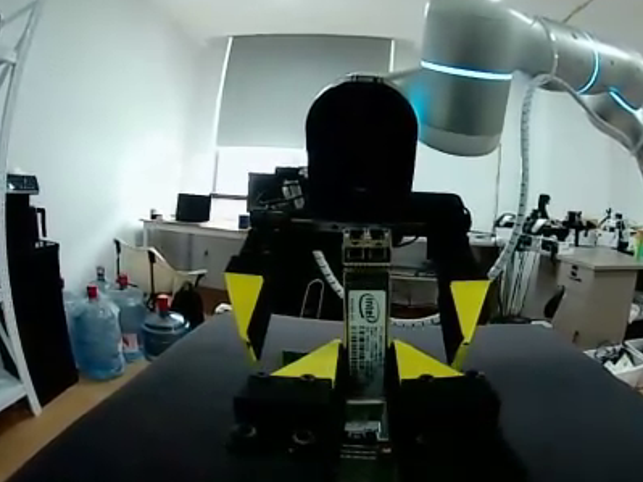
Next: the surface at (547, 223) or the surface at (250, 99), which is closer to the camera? the surface at (547, 223)
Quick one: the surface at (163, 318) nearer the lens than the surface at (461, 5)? no
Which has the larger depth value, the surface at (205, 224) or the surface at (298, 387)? the surface at (205, 224)
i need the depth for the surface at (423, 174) 2.89 m
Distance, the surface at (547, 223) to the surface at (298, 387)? 2.23 m
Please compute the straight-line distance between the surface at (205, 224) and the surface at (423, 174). 1.91 m
